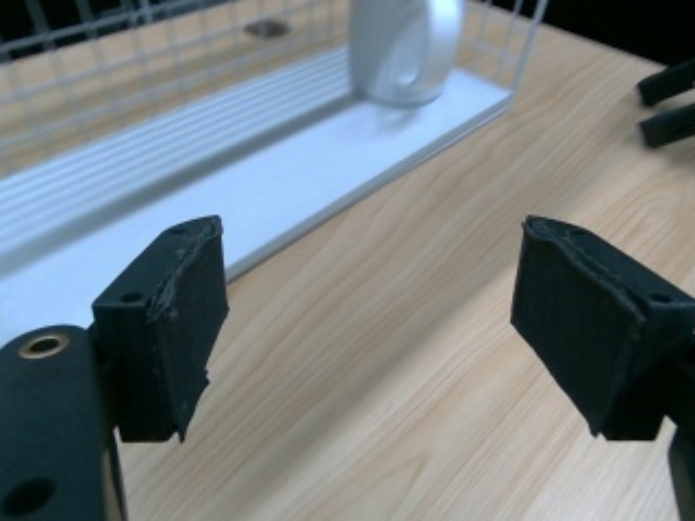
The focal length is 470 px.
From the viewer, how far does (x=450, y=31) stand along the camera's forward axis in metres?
0.28

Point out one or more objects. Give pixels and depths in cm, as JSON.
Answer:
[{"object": "mug", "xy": [409, 51], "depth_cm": 32.1}]

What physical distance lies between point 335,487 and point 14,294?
18.6cm

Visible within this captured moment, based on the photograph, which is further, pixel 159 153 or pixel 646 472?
pixel 159 153

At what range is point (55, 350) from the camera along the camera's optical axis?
0.07 meters

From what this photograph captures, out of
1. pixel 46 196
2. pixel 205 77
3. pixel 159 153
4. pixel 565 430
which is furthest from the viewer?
pixel 205 77

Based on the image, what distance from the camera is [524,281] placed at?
10.3 centimetres

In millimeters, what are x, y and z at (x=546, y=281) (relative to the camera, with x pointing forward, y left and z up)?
(95, -40, -4)

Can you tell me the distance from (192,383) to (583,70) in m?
0.51

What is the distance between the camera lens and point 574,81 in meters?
0.45

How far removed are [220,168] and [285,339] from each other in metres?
0.14

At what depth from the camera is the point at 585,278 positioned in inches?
3.28

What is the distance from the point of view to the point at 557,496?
7.63 inches

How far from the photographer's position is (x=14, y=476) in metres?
0.05

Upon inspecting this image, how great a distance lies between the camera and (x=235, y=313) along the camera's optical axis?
0.803 feet

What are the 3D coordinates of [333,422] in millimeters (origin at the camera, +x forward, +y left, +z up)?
(209, 6, -72)

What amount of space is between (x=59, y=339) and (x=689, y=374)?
94 millimetres

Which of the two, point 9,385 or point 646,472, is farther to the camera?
point 646,472
